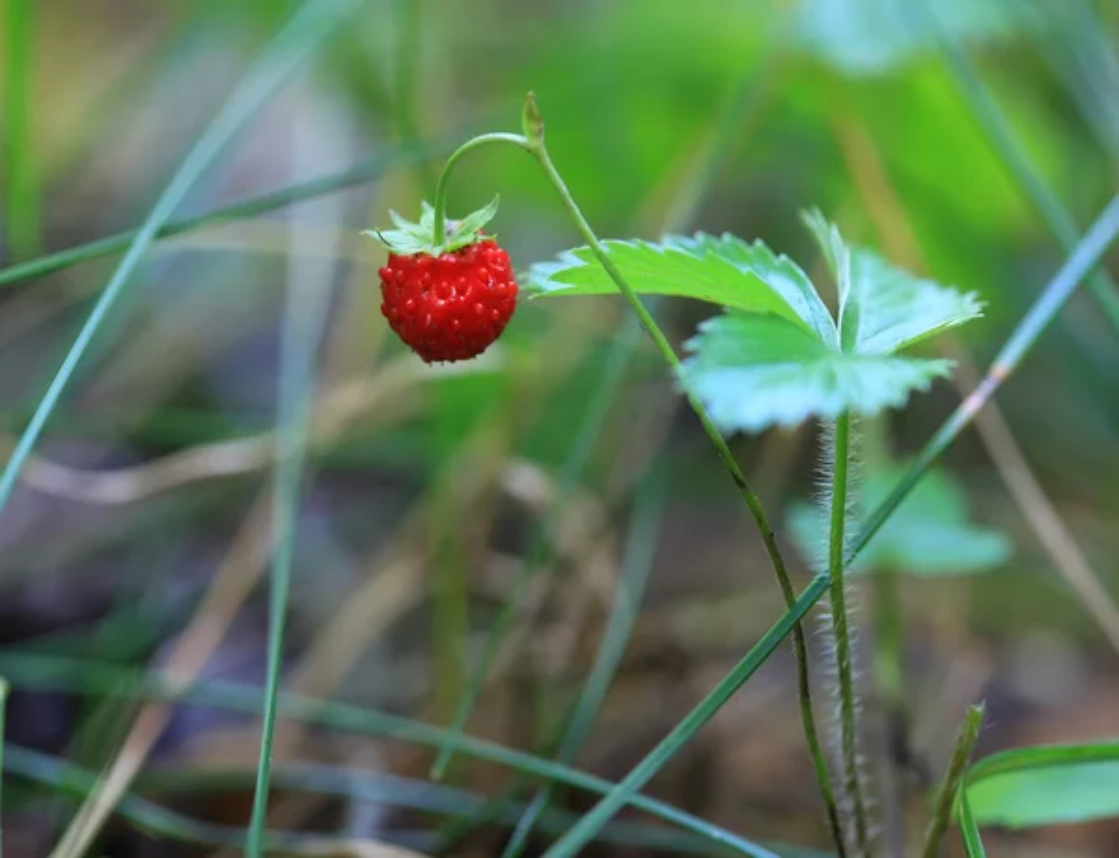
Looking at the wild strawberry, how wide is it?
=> 1.2 cm.
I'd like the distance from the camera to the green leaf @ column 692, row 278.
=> 15.6 cm.
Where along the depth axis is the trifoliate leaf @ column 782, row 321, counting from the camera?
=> 15.4 cm.
